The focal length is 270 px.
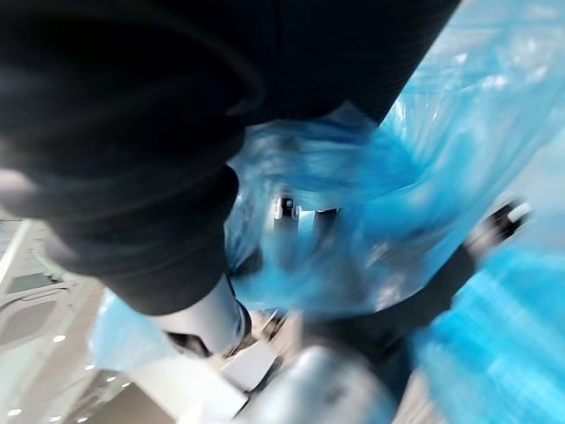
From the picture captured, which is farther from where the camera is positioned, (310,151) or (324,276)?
(324,276)

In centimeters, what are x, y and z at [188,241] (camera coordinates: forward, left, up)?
(6.5, 2.1, -0.4)

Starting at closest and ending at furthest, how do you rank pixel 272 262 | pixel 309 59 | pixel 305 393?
pixel 309 59 → pixel 272 262 → pixel 305 393

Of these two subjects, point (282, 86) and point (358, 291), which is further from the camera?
point (358, 291)

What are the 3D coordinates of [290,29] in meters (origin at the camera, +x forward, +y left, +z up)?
(0.046, -0.003, 0.034)

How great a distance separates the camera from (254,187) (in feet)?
0.326

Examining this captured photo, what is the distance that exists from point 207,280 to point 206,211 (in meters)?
0.030

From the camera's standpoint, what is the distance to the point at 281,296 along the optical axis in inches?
4.80

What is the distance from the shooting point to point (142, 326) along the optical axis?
162 mm

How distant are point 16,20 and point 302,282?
116 mm

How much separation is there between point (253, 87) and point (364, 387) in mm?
183

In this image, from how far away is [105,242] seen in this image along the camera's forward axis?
2.30 inches

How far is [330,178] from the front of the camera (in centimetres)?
10.1

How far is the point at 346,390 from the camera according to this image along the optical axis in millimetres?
164

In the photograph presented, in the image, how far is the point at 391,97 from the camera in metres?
0.074

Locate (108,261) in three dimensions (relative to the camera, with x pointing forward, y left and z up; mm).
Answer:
(60, 38, -9)

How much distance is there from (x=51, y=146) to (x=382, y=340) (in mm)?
194

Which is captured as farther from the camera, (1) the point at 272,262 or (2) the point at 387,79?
(1) the point at 272,262

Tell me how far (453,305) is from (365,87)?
0.142m

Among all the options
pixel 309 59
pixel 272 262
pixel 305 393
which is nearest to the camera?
pixel 309 59

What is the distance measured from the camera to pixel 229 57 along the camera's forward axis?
44 millimetres

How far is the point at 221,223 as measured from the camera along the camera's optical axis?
6.8 centimetres

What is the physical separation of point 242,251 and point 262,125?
0.195ft
